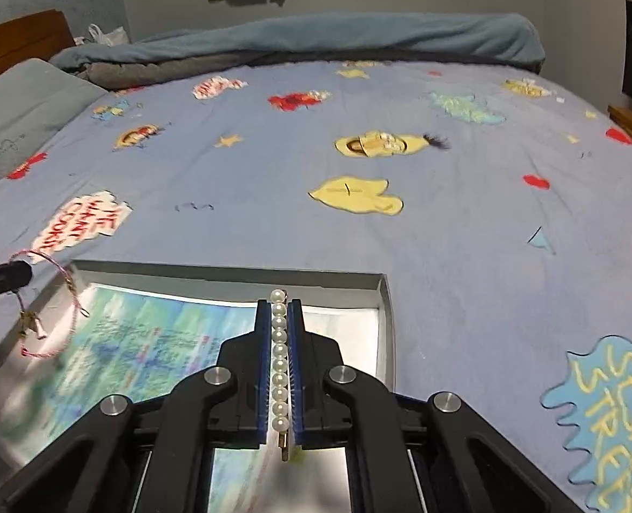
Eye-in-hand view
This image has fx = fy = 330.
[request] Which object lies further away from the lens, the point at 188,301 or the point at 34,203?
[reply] point at 34,203
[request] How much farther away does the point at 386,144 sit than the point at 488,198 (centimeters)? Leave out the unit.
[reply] 11.2
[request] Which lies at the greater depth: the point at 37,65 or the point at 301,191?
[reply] point at 37,65
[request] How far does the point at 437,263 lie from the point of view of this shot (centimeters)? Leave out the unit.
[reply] 26.3
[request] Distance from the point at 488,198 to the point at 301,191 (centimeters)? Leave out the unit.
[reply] 20.9
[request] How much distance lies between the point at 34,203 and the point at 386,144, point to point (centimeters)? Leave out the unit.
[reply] 58.7
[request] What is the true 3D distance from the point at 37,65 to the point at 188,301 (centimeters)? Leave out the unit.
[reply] 127.8
